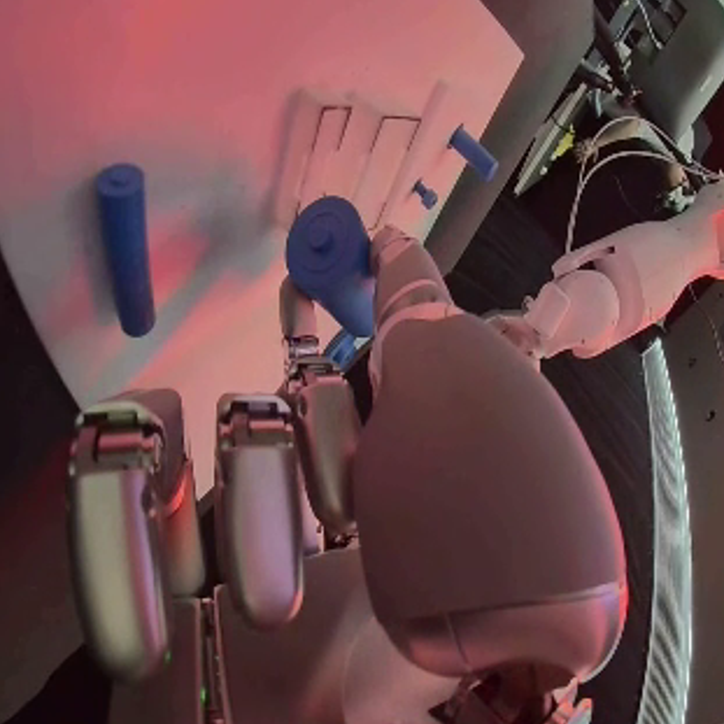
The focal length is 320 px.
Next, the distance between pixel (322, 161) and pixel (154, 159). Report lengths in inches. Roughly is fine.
Approximately 3 in.

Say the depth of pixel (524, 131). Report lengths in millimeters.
Estimated at 440 mm.

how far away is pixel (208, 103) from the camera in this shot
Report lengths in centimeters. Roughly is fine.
It's 8 cm away.

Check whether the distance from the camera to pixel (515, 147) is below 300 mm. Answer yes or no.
No.

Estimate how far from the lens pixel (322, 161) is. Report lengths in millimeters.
The camera is 126 mm from pixel (322, 161).

